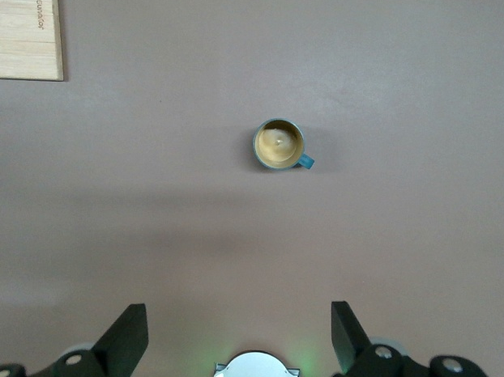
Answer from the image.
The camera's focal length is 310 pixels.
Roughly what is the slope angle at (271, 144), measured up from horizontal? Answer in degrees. 6
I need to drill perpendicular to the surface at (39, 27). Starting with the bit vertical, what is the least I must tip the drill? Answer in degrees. 1
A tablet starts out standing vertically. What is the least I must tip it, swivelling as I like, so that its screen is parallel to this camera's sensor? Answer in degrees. 79
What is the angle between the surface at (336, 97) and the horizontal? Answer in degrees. 0
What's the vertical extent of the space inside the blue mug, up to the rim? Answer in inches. 1.5
